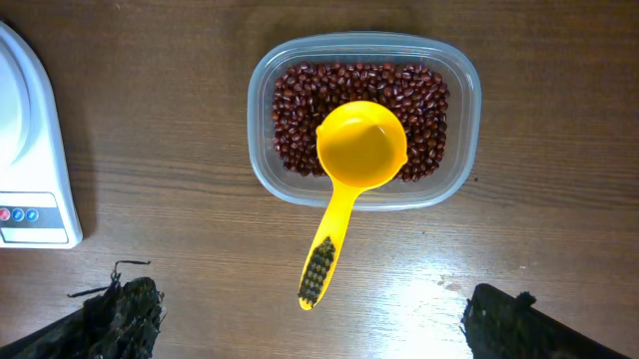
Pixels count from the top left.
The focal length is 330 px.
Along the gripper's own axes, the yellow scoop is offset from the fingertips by 3.2 cm right, 0.3 cm up and 16.3 cm forward.
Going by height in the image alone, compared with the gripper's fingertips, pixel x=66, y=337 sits lower.
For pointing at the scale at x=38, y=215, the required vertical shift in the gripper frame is down.
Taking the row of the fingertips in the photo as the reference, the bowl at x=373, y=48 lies above it.
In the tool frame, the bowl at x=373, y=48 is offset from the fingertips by 3.7 cm right, 6.1 cm up and 16.3 cm forward.
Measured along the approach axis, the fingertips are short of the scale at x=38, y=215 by 19.4 cm.
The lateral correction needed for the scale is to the left.
